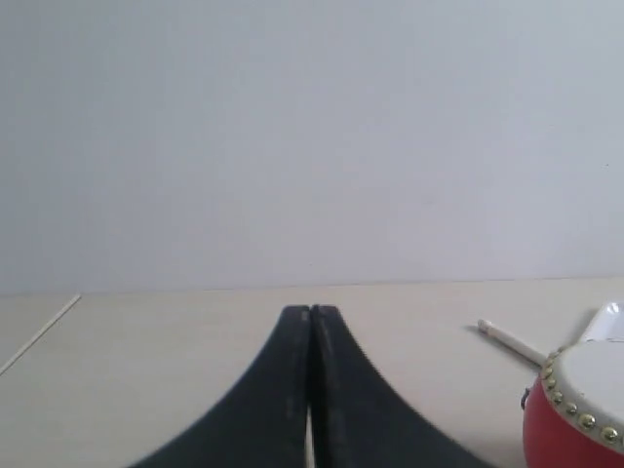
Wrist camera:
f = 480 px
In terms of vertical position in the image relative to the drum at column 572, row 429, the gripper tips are further up.
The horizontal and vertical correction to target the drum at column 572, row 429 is 15.8 centimetres to the right and 15.5 centimetres down.
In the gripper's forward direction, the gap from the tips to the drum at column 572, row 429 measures 12.8 centimetres.
